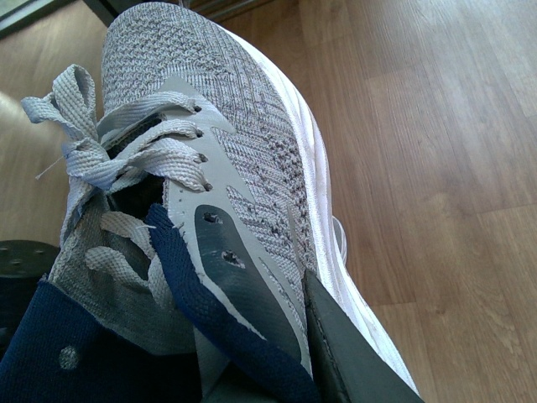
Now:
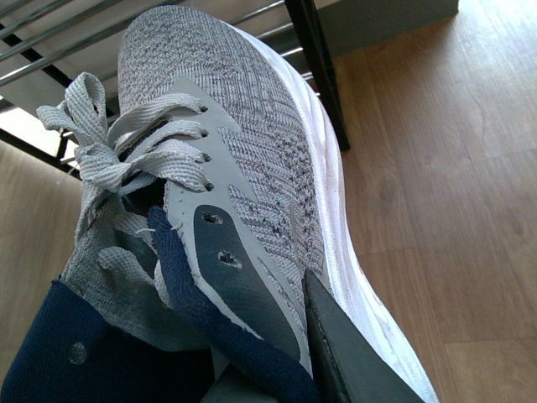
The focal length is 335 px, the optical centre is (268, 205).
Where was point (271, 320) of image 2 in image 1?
on the gripper
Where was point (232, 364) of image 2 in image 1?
on the gripper
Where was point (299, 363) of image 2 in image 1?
on the gripper
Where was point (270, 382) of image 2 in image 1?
on the gripper
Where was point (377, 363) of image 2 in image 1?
on the gripper
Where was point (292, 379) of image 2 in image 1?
on the gripper
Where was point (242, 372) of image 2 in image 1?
on the gripper
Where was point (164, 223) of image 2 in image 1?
on the gripper
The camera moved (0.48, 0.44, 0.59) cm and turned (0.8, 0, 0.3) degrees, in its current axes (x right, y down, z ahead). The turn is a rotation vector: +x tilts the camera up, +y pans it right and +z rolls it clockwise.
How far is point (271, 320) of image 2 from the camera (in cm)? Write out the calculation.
In image 1: it moves with the camera, so can't triangulate
Depth by eye ~ 7.0 cm
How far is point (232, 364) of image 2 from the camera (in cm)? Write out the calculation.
In image 1: it moves with the camera, so can't triangulate
Depth by eye ~ 6.3 cm
